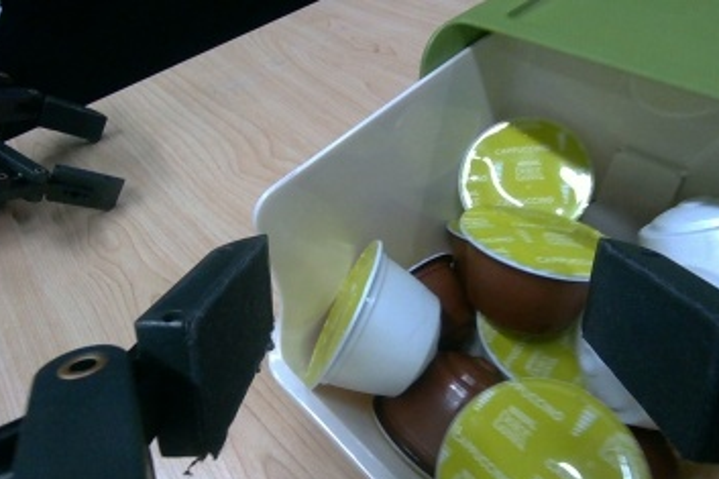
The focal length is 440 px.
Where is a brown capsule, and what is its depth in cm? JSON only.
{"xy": [524, 278], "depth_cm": 13.1}
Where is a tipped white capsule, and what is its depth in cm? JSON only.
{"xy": [388, 329], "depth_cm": 12.9}
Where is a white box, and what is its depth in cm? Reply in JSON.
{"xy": [361, 184], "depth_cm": 15.3}
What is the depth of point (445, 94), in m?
0.161
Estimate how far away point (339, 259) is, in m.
0.163
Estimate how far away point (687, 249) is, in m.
0.141
